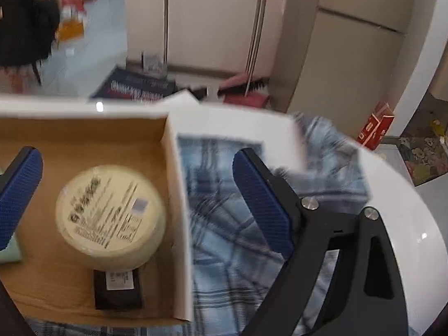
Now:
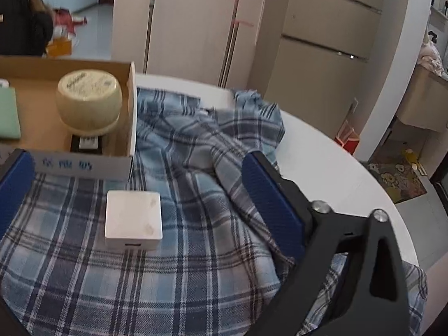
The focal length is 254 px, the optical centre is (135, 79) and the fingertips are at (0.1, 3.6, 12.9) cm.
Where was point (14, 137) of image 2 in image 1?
[12, 261]
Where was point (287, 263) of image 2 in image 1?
out of view
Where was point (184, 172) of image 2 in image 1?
[253, 293]
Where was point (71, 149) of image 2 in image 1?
[96, 298]
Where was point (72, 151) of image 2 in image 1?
[97, 306]
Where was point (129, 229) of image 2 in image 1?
out of view
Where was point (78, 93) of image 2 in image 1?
[92, 237]
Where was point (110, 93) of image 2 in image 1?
[148, 235]
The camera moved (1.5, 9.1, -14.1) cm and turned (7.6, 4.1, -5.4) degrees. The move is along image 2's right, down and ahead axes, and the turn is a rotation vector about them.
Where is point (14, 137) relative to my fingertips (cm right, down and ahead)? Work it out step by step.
Match in image 1: (12, 261)
Lens distortion: too large to triangulate
Estimated depth ≈ 26.4 cm
Right of the camera ≈ -13.9 cm
Down from the camera ≈ 6.8 cm
Offset = (right, down, depth) − fingertips = (-13.9, 6.8, 26.4) − (0.1, 3.6, 12.9) = (-14.0, 3.2, 13.5) cm
Between the fingers? no
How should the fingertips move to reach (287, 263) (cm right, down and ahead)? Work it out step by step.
Match in image 1: out of view, so can't triangulate
Estimated depth ≈ 13.6 cm
Right of the camera ≈ 12.4 cm
Down from the camera ≈ 15.0 cm
Offset = (right, down, depth) − fingertips = (12.4, 15.0, 13.6) − (0.1, 3.6, 12.9) = (12.3, 11.4, 0.7) cm
Between the fingers? no
